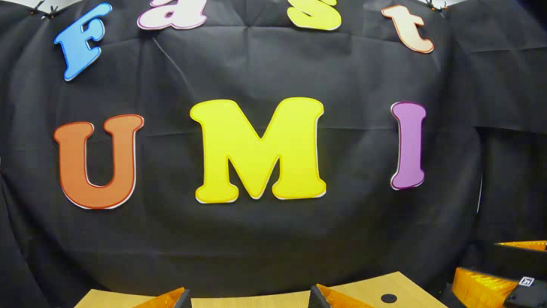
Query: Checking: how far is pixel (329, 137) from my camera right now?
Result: 60.0 cm
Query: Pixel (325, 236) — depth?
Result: 59.0 cm
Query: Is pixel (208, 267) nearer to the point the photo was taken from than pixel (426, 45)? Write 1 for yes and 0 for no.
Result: 1
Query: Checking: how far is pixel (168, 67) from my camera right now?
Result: 55.5 cm
